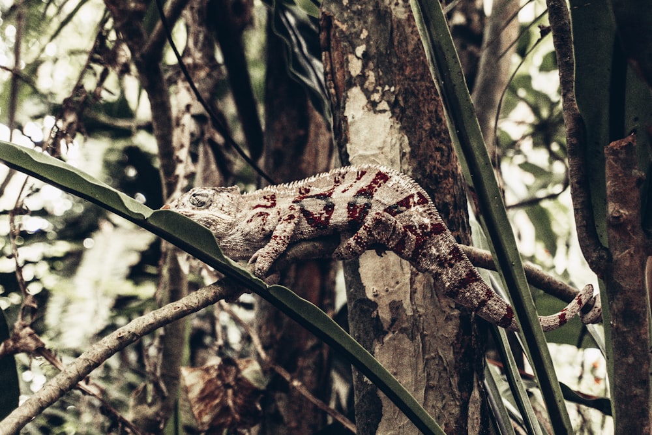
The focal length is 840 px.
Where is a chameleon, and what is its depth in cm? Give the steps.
Location: (358, 229)
Opposite edges: (189, 190), (596, 298)
Span in the image = sqrt((596 - 189)^2 + (298 - 190)^2) = 421 px
Actual span: about 33.0 cm
Distance from the camera = focal length * actual span / span in the image = 840 * 33.0 / 421 = 65.8 cm
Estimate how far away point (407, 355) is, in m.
0.588
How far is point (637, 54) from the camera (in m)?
0.413
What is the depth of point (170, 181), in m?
0.795
